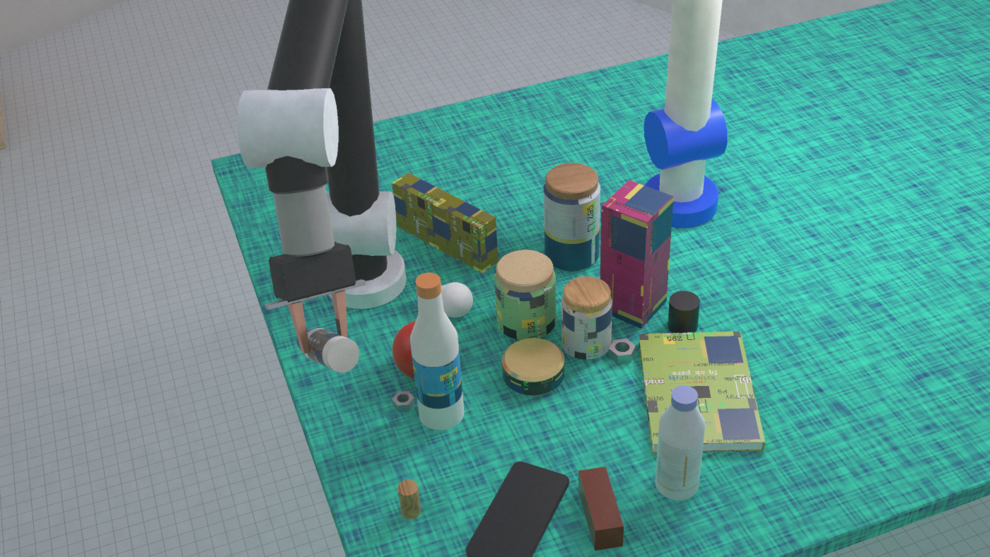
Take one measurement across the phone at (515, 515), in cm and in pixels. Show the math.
Physical span ~ 7.5 cm
Edges: (491, 502), (544, 530)
Span in pixels = sqrt((544 - 491)**2 + (530 - 502)**2) = 60 px
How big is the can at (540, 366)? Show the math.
Physical span ~ 8.2 cm
Edges: (502, 366), (563, 366)
Span in pixels = 563 - 502 = 61 px
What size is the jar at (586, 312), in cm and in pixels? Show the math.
Physical span ~ 11.5 cm
Edges: (586, 276), (586, 359)
Span in pixels = 359 - 276 = 83 px
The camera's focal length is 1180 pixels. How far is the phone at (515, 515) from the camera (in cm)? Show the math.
Distance = focal length * physical span / span in pixels = 1180 * 7.5 / 60 = 147.5 cm
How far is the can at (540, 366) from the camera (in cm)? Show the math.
Distance = focal length * physical span / span in pixels = 1180 * 8.2 / 61 = 158.6 cm
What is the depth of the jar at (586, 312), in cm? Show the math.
Distance = focal length * physical span / span in pixels = 1180 * 11.5 / 83 = 163.5 cm
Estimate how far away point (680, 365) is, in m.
1.592
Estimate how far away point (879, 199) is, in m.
1.887
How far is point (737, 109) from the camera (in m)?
2.113
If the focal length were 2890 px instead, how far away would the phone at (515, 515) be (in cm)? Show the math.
Distance = focal length * physical span / span in pixels = 2890 * 7.5 / 60 = 361.2 cm
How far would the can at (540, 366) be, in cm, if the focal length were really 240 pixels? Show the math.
Distance = focal length * physical span / span in pixels = 240 * 8.2 / 61 = 32.3 cm
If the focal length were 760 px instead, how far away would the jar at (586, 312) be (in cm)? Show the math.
Distance = focal length * physical span / span in pixels = 760 * 11.5 / 83 = 105.3 cm
